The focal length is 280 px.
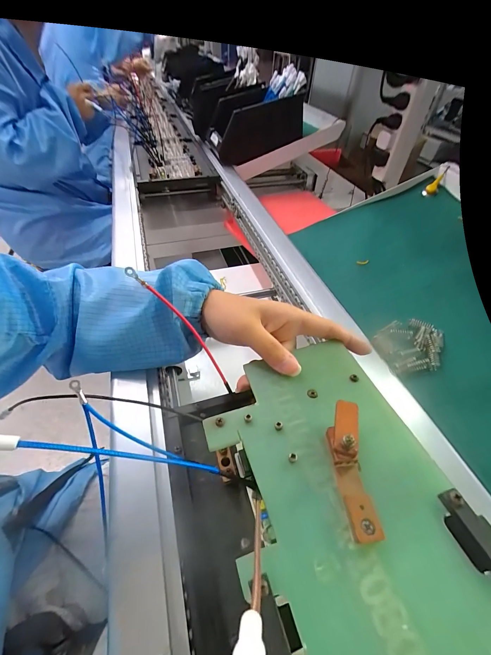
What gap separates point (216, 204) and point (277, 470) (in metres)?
0.790

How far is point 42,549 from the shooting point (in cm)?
30.6

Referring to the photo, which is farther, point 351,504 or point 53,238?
point 53,238

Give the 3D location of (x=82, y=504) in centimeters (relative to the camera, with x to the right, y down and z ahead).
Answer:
(-20.5, 22.2, 34.6)

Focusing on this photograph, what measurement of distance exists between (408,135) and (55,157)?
0.893 meters

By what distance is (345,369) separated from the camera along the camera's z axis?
0.224m

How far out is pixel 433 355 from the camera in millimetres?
302

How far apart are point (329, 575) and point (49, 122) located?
95.1 centimetres

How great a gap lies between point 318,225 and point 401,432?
42.5 centimetres

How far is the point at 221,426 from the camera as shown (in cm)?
19.4

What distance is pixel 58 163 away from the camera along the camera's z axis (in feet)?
2.286

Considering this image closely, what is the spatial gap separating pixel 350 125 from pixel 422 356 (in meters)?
2.538

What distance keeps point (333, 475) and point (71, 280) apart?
30.2 cm

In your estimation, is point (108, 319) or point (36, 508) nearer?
point (108, 319)

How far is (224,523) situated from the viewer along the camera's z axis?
221 mm

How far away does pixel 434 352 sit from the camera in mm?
304

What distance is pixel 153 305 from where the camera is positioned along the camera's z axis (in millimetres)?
264

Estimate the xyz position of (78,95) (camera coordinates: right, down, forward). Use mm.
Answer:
(-457, -632, 752)

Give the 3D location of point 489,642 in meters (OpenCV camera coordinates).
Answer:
(0.108, 0.139, 0.122)

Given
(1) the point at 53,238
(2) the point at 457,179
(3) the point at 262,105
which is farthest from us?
(1) the point at 53,238

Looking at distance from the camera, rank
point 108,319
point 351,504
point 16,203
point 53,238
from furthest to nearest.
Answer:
point 53,238
point 16,203
point 108,319
point 351,504

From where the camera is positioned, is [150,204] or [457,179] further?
[150,204]

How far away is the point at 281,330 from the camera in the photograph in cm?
24.1
